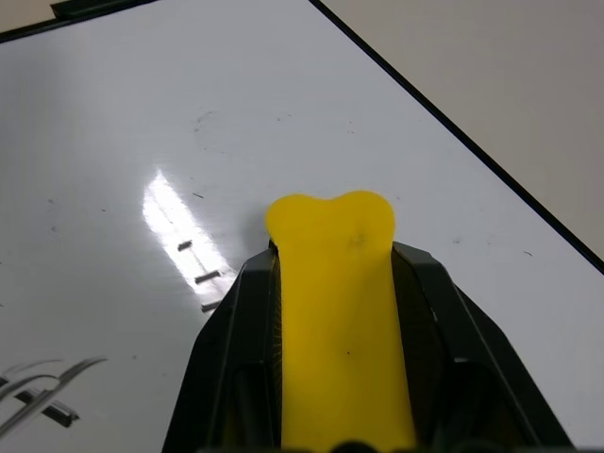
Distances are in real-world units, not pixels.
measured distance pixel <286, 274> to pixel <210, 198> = 1.6 inches
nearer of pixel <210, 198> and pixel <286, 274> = Pixel <286, 274>
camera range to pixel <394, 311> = 3.5 inches
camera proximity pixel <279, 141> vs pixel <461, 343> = Pixel <461, 343>
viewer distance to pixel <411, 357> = 3.0 inches
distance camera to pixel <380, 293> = 3.5 inches
